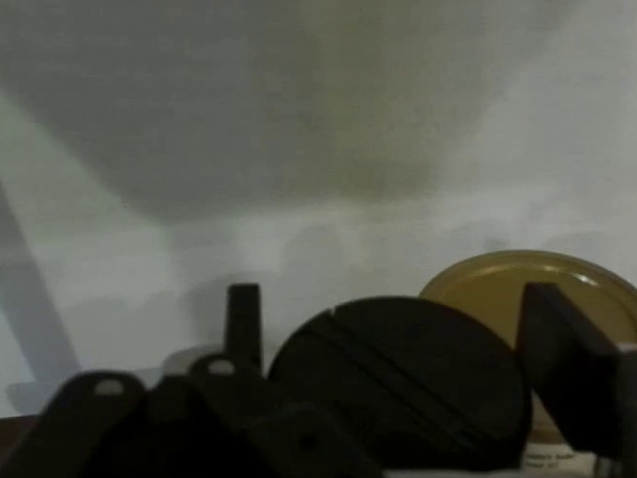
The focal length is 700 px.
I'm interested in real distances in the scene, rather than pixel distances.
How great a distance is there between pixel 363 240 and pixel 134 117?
15.2cm

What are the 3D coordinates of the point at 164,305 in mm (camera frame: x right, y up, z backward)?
(-99, -42, -444)

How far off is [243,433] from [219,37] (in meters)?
0.277

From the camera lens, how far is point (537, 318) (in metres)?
0.159

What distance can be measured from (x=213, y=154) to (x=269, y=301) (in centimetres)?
11.2

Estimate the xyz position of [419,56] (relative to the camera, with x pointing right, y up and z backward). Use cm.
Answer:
(4.9, 9.1, -35.6)

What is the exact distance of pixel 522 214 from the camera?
420 millimetres

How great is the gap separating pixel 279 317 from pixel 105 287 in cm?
11.3

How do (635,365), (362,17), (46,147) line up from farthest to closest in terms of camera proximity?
(46,147) > (362,17) > (635,365)

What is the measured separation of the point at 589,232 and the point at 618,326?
238 mm

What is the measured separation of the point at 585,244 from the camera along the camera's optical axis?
0.437m

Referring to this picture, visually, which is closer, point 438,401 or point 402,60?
point 438,401

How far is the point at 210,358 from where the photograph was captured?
0.404ft

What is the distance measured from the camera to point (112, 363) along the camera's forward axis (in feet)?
1.549

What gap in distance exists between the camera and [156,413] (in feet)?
0.376

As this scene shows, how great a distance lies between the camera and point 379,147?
387mm

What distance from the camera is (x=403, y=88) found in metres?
0.366

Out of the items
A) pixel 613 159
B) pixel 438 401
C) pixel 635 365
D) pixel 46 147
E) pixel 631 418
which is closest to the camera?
pixel 631 418

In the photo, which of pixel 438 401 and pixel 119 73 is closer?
pixel 438 401

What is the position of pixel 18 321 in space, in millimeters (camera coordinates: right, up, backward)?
(-195, -54, -444)

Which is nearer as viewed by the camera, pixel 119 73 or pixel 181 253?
pixel 119 73

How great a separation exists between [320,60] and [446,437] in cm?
24.8

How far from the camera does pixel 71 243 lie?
1.342ft
